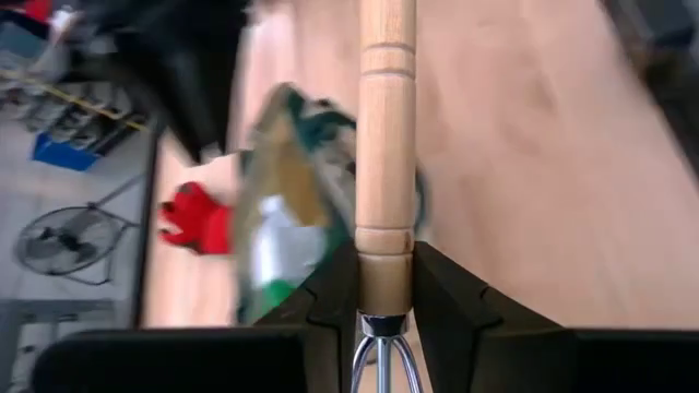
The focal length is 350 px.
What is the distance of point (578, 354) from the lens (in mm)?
36

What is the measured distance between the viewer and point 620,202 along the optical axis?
0.855 feet

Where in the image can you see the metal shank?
[382,355]

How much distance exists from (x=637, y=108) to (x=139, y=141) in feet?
11.02

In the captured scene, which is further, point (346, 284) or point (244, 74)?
point (244, 74)

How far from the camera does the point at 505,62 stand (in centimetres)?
34.3

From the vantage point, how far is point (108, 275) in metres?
2.64

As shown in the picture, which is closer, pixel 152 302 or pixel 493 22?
pixel 493 22

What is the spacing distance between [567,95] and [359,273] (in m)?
0.29

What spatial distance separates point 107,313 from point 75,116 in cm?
161.4

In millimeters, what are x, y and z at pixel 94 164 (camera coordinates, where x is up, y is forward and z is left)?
(338, 3342, 2464)

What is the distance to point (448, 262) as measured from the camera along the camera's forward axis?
8.9 centimetres

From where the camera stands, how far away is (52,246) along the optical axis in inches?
92.60

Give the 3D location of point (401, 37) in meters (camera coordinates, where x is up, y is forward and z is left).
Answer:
(0.046, 0.099, -0.014)

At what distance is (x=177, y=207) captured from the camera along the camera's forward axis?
1.675 ft

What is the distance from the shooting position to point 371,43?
10.0cm

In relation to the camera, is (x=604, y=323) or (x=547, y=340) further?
(x=604, y=323)

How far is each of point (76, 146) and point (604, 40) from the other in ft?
12.59
